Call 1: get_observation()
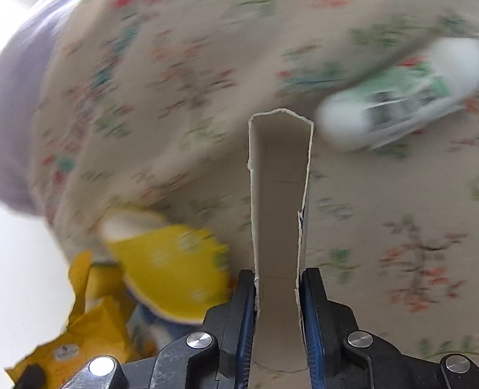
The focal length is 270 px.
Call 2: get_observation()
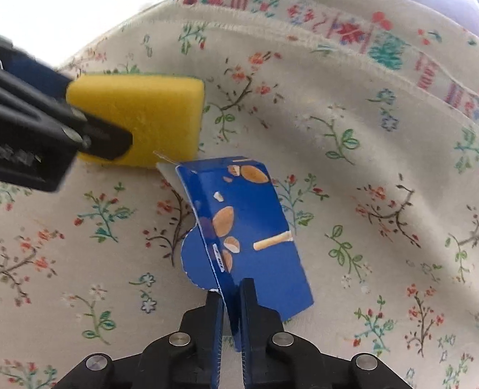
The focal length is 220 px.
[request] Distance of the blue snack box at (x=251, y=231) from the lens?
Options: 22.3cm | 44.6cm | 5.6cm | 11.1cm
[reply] 11.1cm
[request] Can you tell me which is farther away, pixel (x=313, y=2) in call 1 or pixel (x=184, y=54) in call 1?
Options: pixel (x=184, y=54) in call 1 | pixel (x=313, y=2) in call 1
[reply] pixel (x=184, y=54) in call 1
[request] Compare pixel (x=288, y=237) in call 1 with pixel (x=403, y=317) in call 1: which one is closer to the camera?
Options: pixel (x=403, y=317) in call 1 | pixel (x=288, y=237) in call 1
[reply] pixel (x=288, y=237) in call 1
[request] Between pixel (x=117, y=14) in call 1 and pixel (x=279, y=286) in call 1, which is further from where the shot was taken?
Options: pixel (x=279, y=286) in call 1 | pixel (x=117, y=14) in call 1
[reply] pixel (x=117, y=14) in call 1
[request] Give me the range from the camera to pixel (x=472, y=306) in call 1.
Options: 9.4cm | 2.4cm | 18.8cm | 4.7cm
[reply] 9.4cm
